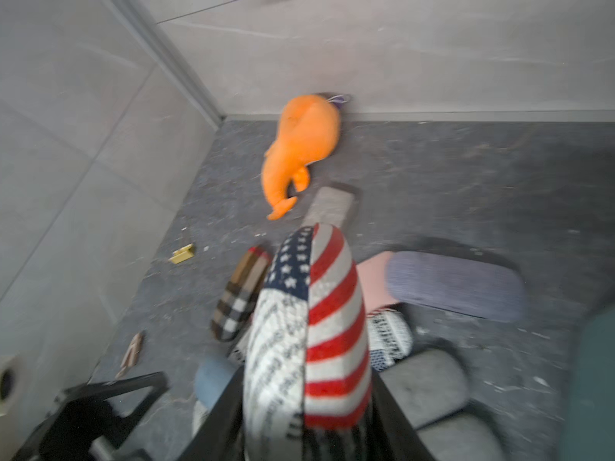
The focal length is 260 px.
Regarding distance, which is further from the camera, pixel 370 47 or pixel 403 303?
pixel 370 47

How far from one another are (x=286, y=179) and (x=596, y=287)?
0.455m

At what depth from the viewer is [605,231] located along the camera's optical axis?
31.2cm

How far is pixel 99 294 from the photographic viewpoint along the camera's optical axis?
0.596 m

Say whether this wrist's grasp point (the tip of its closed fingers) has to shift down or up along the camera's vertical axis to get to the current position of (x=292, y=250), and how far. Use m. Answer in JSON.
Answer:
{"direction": "up", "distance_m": 0.045}

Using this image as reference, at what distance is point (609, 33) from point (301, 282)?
0.483 metres

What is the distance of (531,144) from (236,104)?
645 millimetres

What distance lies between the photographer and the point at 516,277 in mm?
308

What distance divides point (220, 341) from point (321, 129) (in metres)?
0.396

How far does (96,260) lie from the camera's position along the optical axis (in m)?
0.579

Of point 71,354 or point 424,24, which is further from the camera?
point 71,354

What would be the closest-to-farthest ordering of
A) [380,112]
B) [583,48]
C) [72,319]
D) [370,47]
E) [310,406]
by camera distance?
[310,406] → [583,48] → [370,47] → [380,112] → [72,319]

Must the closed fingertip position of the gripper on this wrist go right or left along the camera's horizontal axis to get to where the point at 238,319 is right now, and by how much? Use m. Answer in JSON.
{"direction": "left", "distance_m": 0.114}

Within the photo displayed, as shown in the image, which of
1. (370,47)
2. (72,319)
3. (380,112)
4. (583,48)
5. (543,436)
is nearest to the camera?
(543,436)

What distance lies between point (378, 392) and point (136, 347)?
1.969 feet

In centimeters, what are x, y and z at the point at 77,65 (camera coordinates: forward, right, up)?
(49.3, -43.8, 29.4)

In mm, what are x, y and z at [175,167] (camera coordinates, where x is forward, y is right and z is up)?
(695, -355, 157)

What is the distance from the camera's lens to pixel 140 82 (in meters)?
0.588

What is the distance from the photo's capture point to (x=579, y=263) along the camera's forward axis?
0.310m

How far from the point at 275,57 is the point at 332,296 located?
0.574 meters

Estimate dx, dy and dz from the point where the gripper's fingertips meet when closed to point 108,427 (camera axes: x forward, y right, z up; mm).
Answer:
(148, -188, -123)

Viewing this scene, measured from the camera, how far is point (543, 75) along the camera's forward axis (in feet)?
1.196

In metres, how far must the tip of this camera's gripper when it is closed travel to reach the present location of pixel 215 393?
0.320

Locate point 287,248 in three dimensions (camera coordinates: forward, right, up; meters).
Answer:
(0.078, -0.006, -0.005)

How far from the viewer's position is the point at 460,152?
420 mm

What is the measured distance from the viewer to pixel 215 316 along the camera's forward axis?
44.2 centimetres

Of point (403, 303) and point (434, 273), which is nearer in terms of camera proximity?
point (434, 273)
